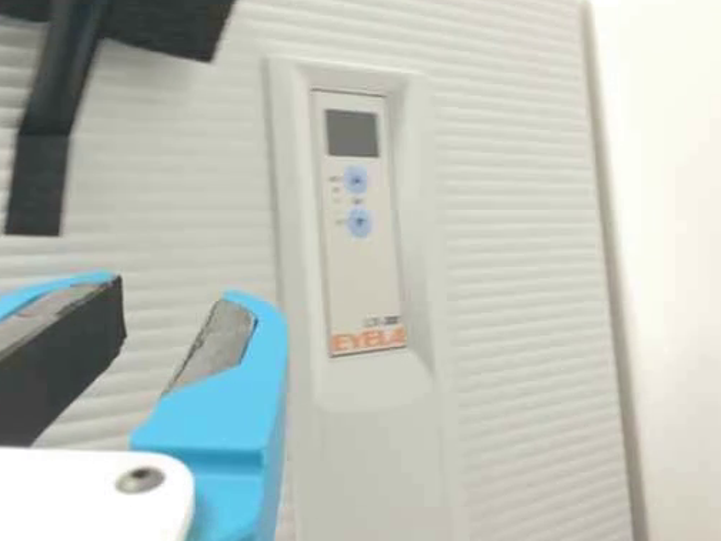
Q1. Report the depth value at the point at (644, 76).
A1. About 361mm from the camera.

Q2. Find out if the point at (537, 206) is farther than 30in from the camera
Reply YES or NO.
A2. NO

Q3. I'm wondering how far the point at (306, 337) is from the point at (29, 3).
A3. I get 159mm.

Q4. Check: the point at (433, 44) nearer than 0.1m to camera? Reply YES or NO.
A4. NO

